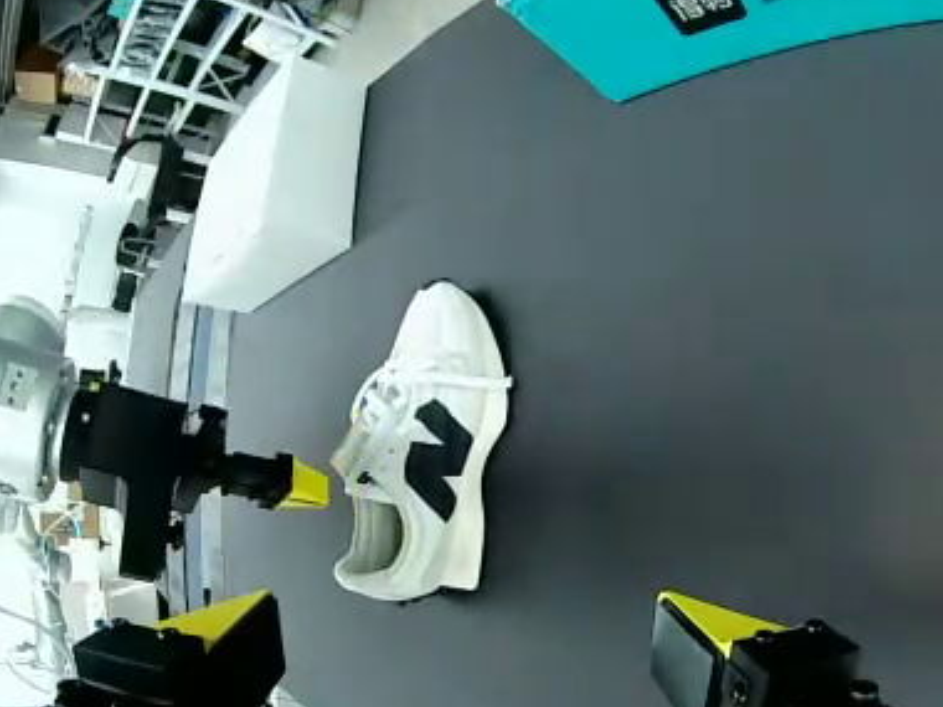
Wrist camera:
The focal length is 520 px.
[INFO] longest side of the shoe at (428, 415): 28.3 cm
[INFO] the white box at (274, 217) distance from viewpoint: 59.1 cm
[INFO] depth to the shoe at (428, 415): 43.6 cm
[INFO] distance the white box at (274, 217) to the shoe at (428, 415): 36.1 cm
